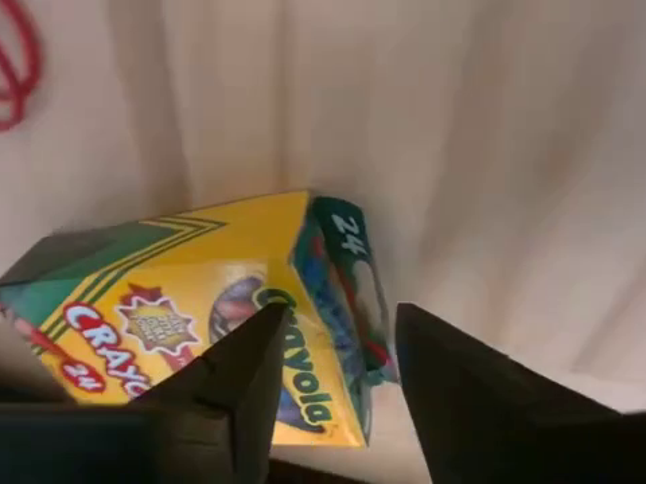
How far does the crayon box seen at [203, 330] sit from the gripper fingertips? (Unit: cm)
I estimate 3.6 cm.
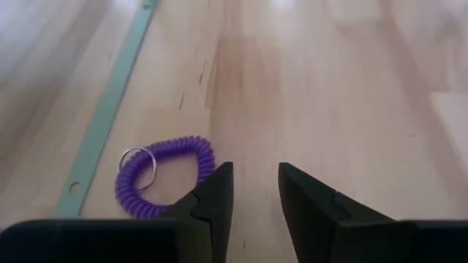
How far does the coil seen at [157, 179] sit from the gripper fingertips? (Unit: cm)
I estimate 5.7 cm.
